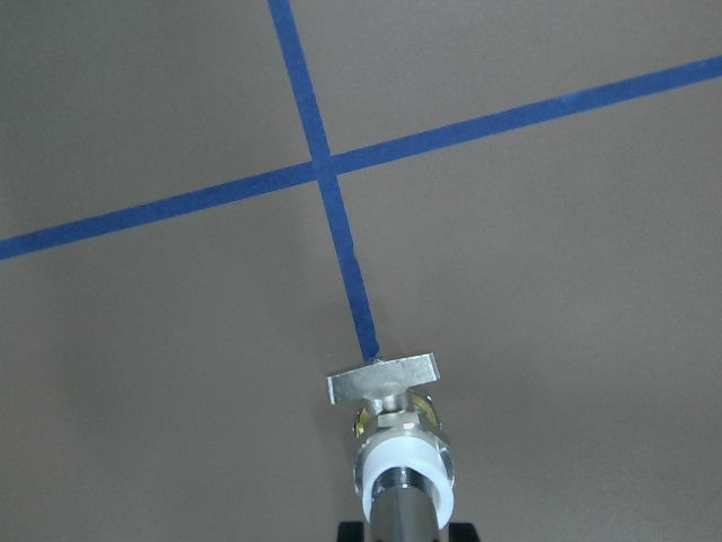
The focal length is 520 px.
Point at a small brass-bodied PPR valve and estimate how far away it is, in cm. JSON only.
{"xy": [395, 427], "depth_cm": 20.4}
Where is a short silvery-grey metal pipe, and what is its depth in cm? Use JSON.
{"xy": [406, 513], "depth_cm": 16.1}
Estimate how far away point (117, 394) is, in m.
0.284
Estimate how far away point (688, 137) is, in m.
0.259
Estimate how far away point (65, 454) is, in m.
0.290
